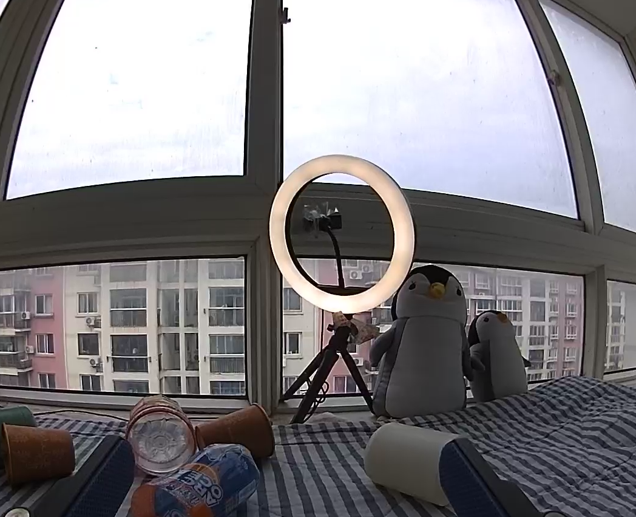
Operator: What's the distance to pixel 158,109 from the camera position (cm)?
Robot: 73.5 cm.
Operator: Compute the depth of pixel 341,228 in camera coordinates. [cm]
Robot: 69.5 cm.
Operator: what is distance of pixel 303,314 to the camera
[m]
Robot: 0.742 m.
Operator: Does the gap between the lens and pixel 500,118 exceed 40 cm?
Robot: Yes.
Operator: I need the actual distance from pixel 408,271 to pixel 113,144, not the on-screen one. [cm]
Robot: 65.8 cm.
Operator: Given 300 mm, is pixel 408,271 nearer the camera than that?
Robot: No.
